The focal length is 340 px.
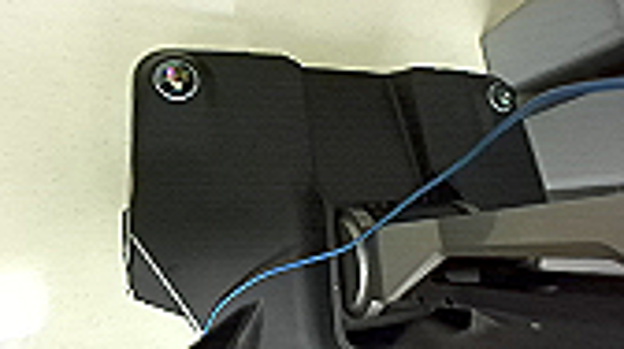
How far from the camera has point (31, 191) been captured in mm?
615

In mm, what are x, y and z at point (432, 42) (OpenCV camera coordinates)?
(344, -375, 959)

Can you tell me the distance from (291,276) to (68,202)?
1.602ft

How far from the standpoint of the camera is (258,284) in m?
0.395

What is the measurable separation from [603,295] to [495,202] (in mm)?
380

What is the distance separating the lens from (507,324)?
0.188 m

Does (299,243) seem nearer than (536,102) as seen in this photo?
No

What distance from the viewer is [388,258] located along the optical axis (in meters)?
0.321

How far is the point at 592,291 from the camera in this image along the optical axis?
0.651 feet

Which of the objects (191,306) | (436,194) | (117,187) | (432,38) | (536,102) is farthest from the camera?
(432,38)

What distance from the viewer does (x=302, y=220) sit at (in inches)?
16.69

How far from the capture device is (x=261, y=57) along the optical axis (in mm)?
482

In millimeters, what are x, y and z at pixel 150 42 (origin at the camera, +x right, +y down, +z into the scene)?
(-346, -283, 724)

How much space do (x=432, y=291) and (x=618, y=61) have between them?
2.755 feet

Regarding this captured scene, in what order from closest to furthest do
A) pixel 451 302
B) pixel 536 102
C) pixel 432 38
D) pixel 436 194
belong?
1. pixel 536 102
2. pixel 451 302
3. pixel 436 194
4. pixel 432 38

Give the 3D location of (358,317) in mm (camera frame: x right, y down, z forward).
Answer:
(50, 155, 363)

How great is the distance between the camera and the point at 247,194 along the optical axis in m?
0.424

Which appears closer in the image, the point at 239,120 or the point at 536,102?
the point at 536,102

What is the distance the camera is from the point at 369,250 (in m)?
0.346

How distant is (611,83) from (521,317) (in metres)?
0.150

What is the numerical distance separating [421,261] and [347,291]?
108 mm

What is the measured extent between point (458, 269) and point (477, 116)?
0.364m

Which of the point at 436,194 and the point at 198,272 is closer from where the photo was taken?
the point at 198,272
